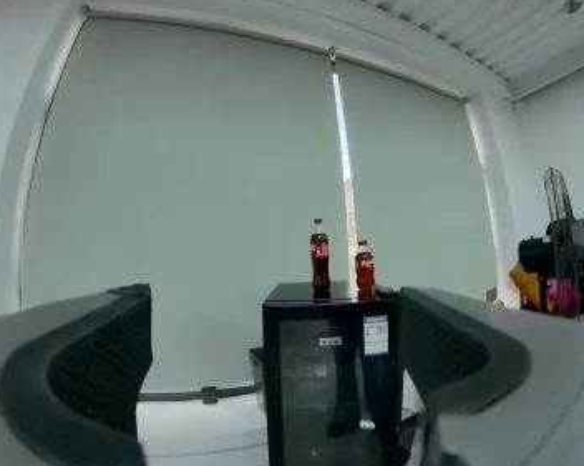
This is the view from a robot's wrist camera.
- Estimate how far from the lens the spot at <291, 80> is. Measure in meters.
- about 1.370 m
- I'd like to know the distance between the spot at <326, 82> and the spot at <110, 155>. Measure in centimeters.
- about 139.4 cm
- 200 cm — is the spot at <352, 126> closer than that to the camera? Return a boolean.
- true
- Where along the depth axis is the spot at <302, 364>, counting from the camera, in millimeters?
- about 672 mm
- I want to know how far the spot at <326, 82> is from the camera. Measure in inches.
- about 58.0 in
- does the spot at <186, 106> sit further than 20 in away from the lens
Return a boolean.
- true
